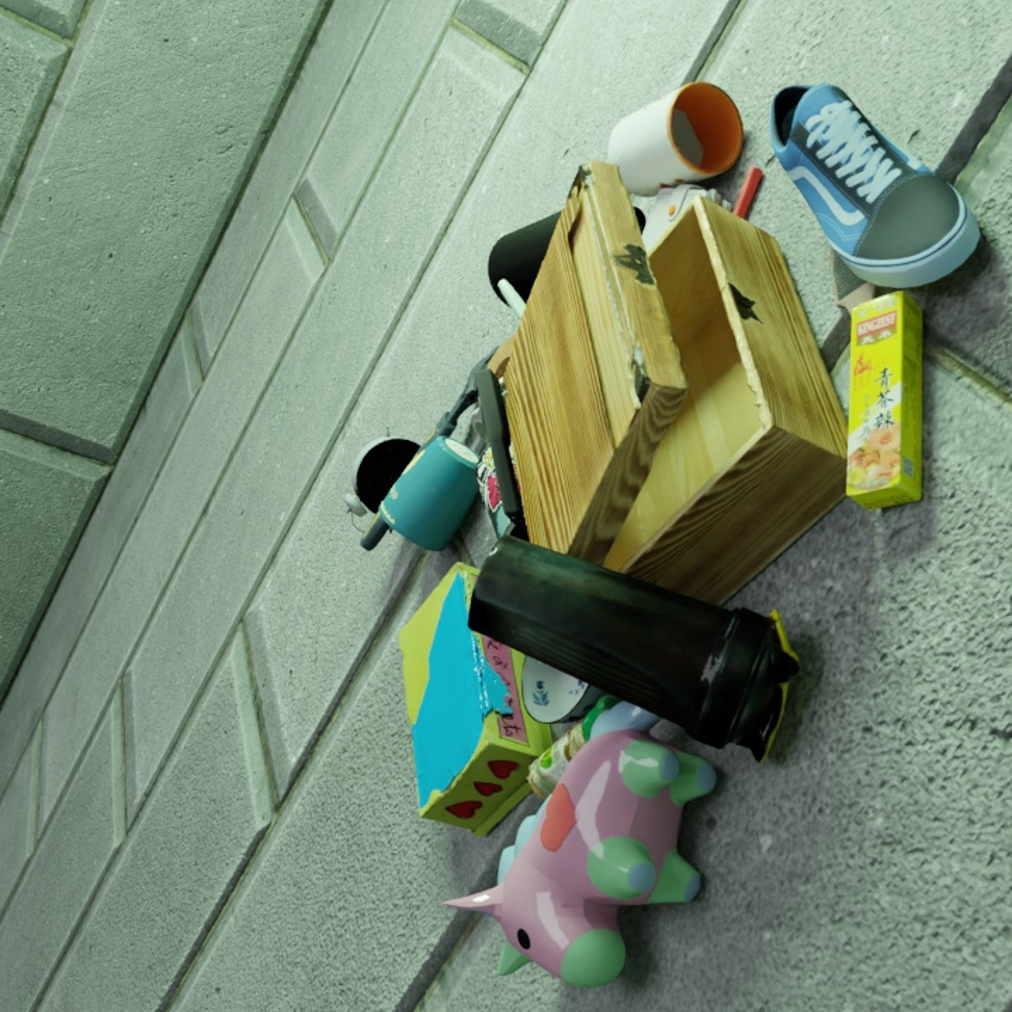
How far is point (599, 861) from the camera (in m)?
0.869
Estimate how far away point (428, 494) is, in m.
1.351
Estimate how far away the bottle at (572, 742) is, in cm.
102.4
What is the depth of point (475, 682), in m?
1.134
